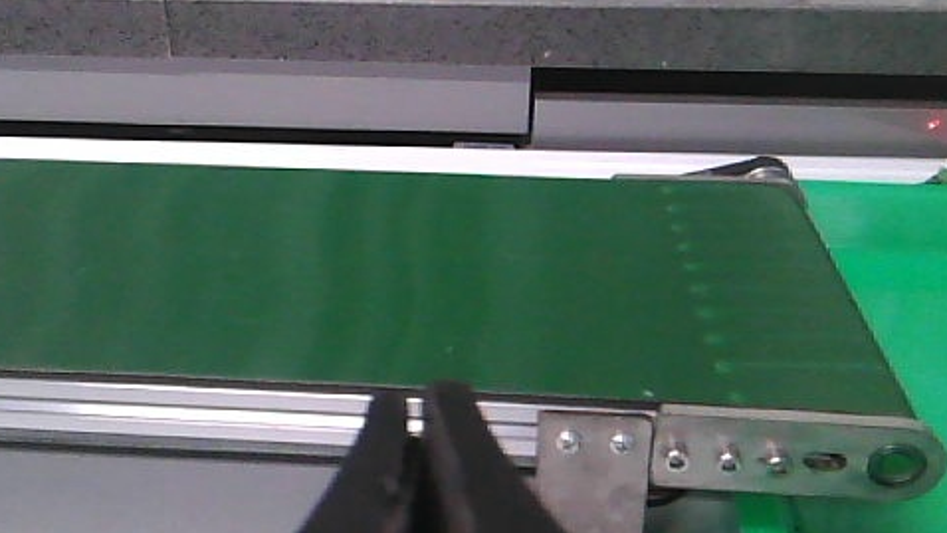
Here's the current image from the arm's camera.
[request] Does the TCP fall short of the metal bracket seen at [591, 452] after 3 inches along its heading?
[reply] Yep
[request] So is the metal bracket seen at [591, 452] left of the fingers, or right of them?
[reply] right
